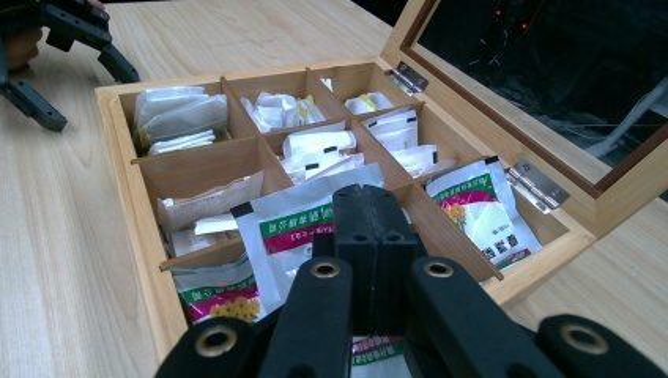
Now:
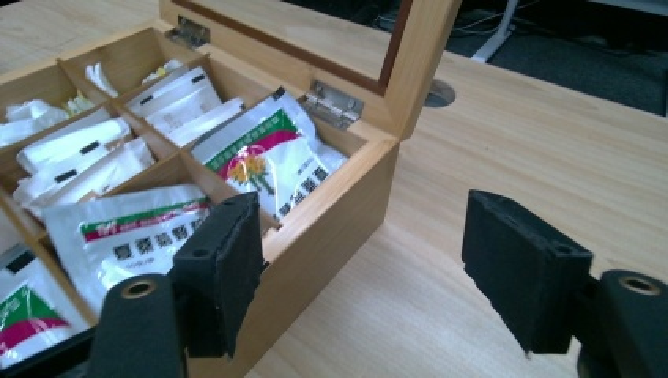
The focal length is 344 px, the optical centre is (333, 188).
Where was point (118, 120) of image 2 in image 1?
[350, 133]
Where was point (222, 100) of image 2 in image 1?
[419, 142]
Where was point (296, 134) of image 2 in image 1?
[495, 199]
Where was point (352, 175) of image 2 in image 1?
[559, 256]
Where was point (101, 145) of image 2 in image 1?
[337, 150]
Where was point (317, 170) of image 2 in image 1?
[510, 237]
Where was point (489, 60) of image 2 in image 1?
hidden
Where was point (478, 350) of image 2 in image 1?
out of view
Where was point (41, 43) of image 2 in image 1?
[248, 36]
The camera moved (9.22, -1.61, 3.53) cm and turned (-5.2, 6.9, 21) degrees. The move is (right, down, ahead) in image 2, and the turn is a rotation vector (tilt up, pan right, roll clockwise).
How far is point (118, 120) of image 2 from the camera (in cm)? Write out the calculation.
Match in image 1: (350, 133)
Lens distortion: small
Without the rotation = (350, 133) rotated by (5.2, -6.9, -21) degrees = (282, 106)
Parallax in x = 282 - 118 = 164 px
Pixels from centre = 282 - 333 = -51 px
Depth = (focal length · move right - pixels from centre · move ahead) / parallax = (344 · 9.22 - (-51) · 3.53) / 164 = (3171.68 - (-180.03)) / 164 = 3351.71 / 164 = 20.4 cm
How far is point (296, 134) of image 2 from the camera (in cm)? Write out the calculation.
Match in image 1: (495, 199)
Lens distortion: small
Without the rotation = (495, 199) rotated by (5.2, -6.9, -21) degrees = (437, 119)
Parallax in x = 437 - 296 = 141 px
Pixels from centre = 437 - 333 = 104 px
Depth = (focal length · move right - pixels from centre · move ahead) / parallax = (344 · 9.22 - 104 · 3.53) / 141 = (3171.68 - 367.12) / 141 = 2804.56 / 141 = 19.9 cm
